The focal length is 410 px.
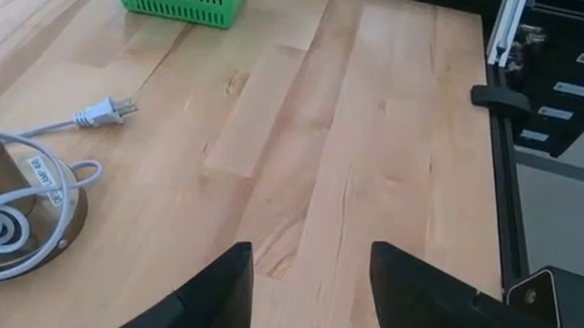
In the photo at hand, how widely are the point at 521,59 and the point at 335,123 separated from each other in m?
0.333

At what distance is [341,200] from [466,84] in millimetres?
223

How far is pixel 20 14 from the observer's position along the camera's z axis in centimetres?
44.5

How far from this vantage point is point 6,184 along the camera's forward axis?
0.220 metres

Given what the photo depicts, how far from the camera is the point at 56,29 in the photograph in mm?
435

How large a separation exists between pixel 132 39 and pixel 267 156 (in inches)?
8.42

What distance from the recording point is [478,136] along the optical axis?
398 mm

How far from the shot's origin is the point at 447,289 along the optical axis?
76mm

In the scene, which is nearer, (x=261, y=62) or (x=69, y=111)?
(x=69, y=111)

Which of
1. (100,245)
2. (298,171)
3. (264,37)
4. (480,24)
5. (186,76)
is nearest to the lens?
(100,245)

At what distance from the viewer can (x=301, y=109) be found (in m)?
0.393

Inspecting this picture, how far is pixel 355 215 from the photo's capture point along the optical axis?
319mm

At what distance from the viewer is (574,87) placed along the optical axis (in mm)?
573

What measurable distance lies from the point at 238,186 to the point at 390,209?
12.3cm

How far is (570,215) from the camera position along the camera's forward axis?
1.290 meters

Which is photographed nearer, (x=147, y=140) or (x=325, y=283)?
(x=325, y=283)

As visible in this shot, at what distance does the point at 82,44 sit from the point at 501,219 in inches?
17.03

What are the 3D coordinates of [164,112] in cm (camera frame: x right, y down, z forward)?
(-11.6, -4.6, 37.0)

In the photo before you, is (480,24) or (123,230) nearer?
(123,230)

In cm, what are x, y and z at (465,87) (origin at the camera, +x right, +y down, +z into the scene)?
(18.5, -8.1, 44.8)

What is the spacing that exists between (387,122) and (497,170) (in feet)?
0.351

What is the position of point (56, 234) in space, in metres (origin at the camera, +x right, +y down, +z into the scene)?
(-0.147, 0.044, 0.244)

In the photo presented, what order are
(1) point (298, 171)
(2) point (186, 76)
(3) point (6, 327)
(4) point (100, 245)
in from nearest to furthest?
(3) point (6, 327), (4) point (100, 245), (1) point (298, 171), (2) point (186, 76)
